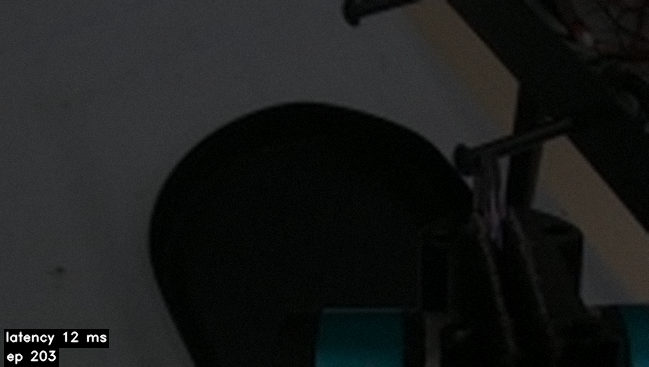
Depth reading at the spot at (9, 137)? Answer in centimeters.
around 46.8 centimeters
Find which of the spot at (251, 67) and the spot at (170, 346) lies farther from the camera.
the spot at (251, 67)
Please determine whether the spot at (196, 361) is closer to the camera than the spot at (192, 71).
yes
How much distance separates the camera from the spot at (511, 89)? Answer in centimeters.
around 47.6 centimeters
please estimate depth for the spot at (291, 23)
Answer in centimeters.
around 51.4 centimeters
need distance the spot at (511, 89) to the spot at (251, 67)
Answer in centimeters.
around 15.6 centimeters
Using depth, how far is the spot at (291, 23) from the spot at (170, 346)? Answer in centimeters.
around 22.8 centimeters
